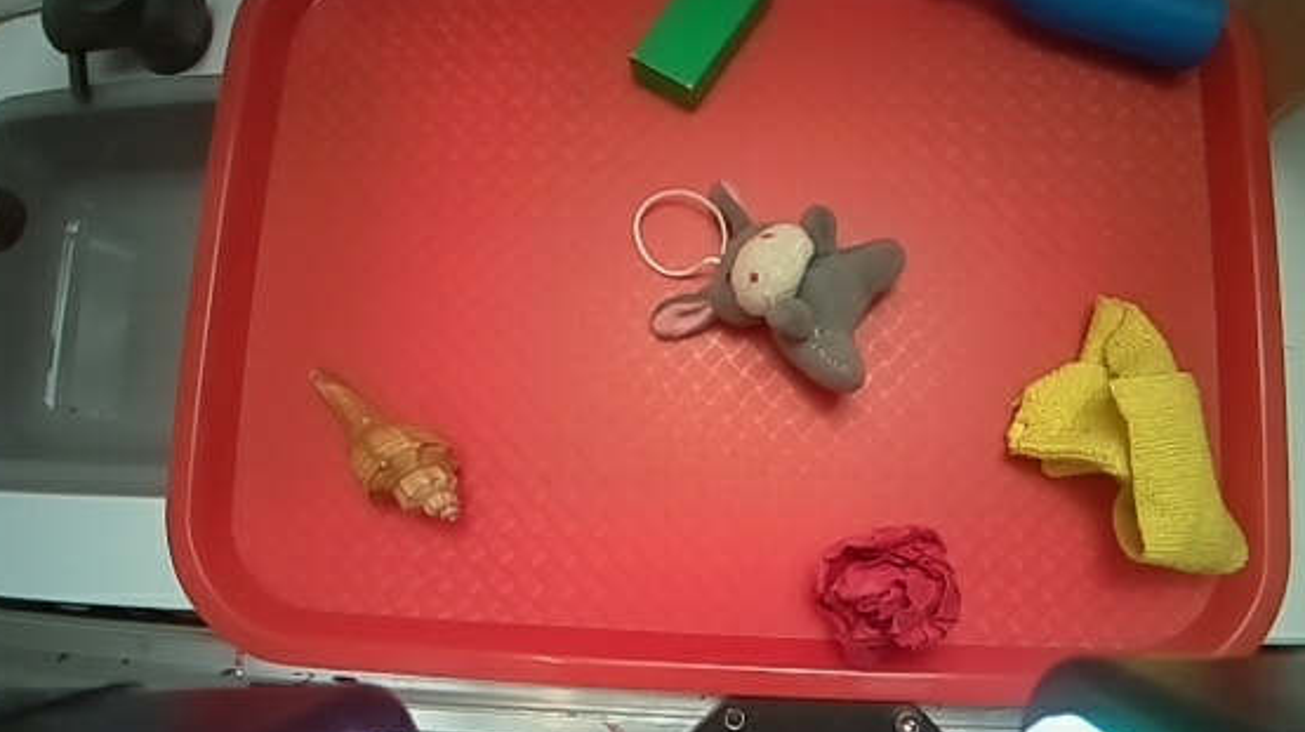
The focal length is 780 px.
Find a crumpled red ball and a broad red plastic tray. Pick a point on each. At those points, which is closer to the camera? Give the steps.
Crumpled red ball: pixel (889, 591), depth ≈ 25.3 cm
Broad red plastic tray: pixel (458, 563), depth ≈ 28.6 cm
Depths: 25.3 < 28.6
Closer to the camera: crumpled red ball
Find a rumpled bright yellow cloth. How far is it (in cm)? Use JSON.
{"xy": [1131, 436], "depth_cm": 25.0}
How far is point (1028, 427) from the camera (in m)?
0.278
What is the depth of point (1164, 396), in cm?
25.1
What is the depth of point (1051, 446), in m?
0.270
